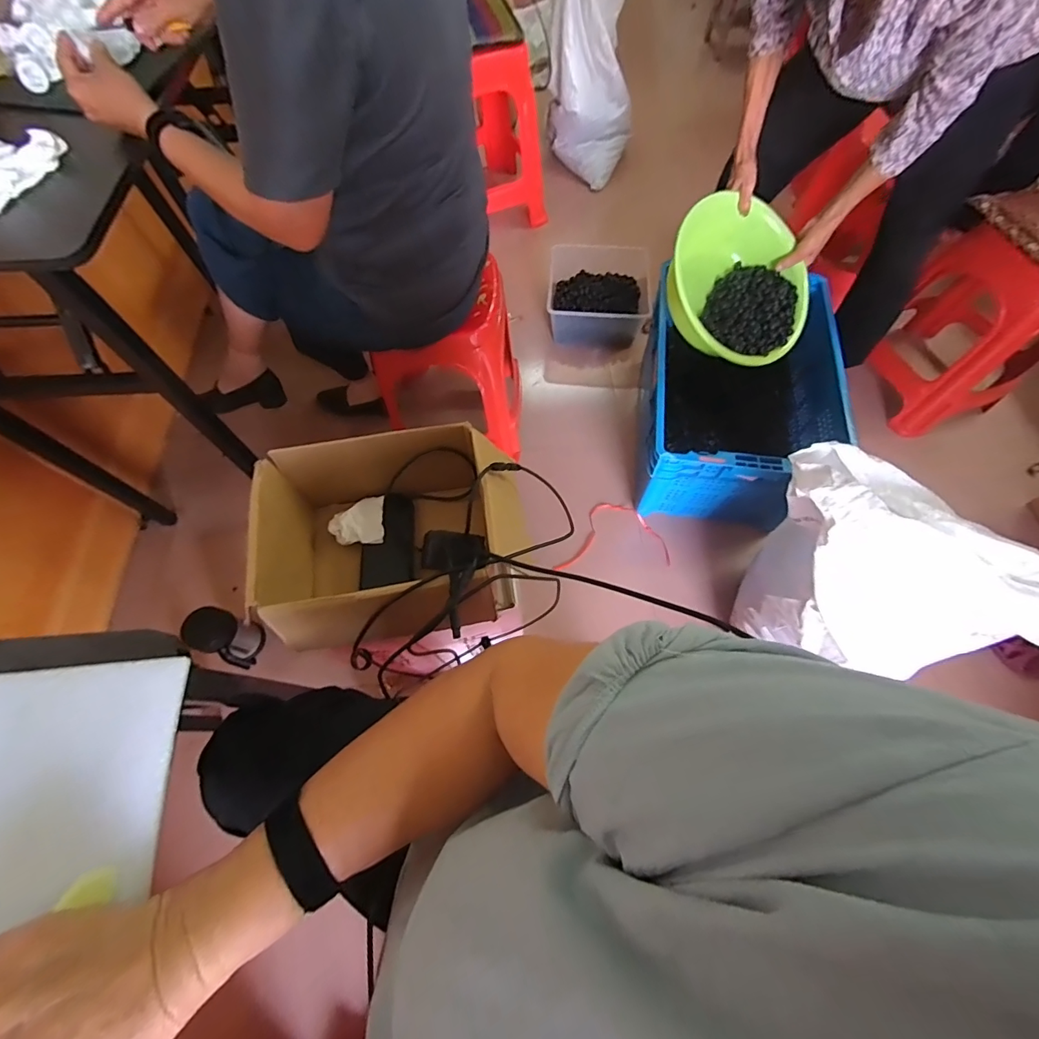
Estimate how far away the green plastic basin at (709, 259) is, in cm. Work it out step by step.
Edges: (736, 191), (736, 364)
True size ≈ 37.7 cm
Size in the image = 364 − 191 = 173 px
Focal length ≈ 460 px
Depth = focal length × true size ÷ size in the image = 460 × 37.7 ÷ 173 = 100.2 cm
